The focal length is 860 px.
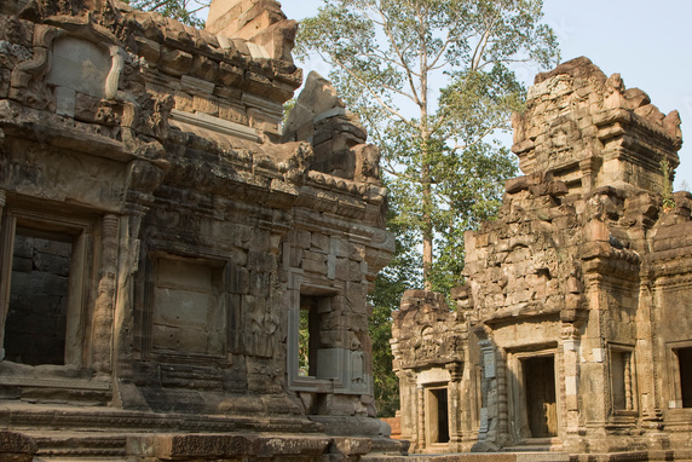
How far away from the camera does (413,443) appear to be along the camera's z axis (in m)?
19.5

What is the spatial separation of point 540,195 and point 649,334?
3.35 meters

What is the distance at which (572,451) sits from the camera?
46.1ft

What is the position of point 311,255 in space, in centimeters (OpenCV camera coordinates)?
(-40, 30, 1031)

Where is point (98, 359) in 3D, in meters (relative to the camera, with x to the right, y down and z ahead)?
(-2.15, 1.13, 7.69)

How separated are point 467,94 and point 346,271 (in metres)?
15.7

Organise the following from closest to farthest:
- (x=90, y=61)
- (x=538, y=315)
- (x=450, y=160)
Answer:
(x=90, y=61) → (x=538, y=315) → (x=450, y=160)

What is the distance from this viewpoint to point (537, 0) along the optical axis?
26594 mm

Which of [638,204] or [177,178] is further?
[638,204]

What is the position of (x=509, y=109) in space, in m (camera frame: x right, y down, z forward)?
(4.95, -3.66, 25.90)

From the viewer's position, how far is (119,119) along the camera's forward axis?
26.5 ft

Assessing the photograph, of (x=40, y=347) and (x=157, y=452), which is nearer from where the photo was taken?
(x=157, y=452)

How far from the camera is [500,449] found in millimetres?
15309

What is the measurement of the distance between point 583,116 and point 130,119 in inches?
468

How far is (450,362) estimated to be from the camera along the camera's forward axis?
18.4m

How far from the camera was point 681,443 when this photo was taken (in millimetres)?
14645

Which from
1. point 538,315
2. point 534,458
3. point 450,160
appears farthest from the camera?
point 450,160

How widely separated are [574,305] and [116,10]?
30.6 ft

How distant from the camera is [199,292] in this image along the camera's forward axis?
924 centimetres

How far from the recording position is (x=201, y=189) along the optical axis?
9.16 m

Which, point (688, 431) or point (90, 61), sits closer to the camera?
point (90, 61)

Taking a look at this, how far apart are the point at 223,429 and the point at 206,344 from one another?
1.19 meters

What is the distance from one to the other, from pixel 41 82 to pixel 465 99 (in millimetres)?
18655
